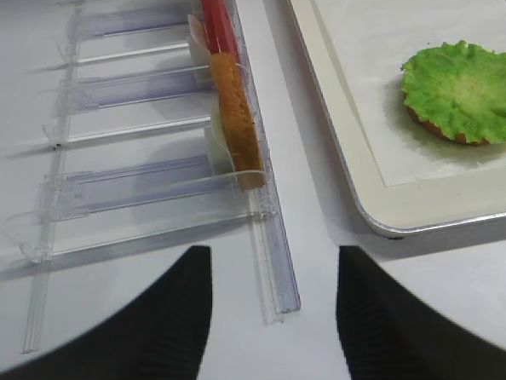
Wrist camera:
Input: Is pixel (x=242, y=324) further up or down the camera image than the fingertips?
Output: down
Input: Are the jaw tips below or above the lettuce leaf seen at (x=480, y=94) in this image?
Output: below
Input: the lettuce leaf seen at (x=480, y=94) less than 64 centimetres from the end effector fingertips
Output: yep
